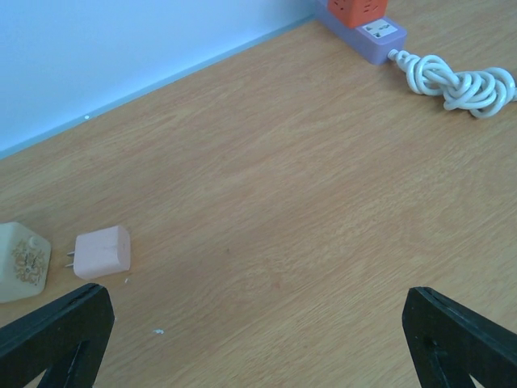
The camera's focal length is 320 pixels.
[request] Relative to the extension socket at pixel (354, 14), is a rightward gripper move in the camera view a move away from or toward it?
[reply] Toward
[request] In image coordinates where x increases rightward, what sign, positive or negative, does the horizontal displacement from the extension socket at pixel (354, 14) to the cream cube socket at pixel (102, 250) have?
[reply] Negative
